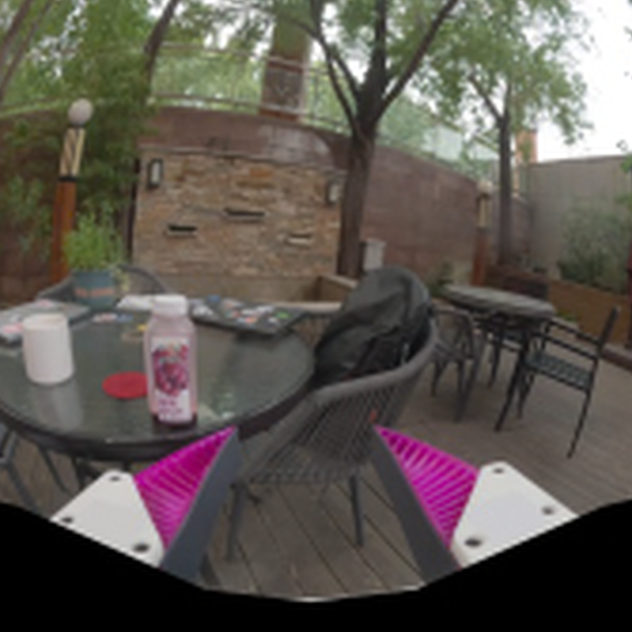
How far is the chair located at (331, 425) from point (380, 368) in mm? The segment joining the chair located at (331, 425) and point (380, 368) has a length of 203 millimeters.
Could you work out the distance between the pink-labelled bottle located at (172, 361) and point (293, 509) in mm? Point (293, 509) lies at a distance from the pink-labelled bottle located at (172, 361) of about 1103 millimeters.
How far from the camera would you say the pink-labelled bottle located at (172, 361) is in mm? The picture puts the pink-labelled bottle located at (172, 361) at a depth of 338 millimeters.
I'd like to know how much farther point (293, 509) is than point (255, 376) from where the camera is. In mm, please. Subtracting the depth of point (255, 376) from that of point (293, 509) gives 619 millimeters.
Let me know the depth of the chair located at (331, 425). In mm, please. Along the camera's viewing axis, the chair located at (331, 425) is 654 millimeters out.
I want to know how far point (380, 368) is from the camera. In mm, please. In this image, the depth of point (380, 368) is roughly 782 millimeters.
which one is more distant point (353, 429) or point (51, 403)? In this photo, of point (353, 429) and point (51, 403), the more distant one is point (353, 429).
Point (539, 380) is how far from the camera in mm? Looking through the camera, point (539, 380) is about 2633 millimeters away.
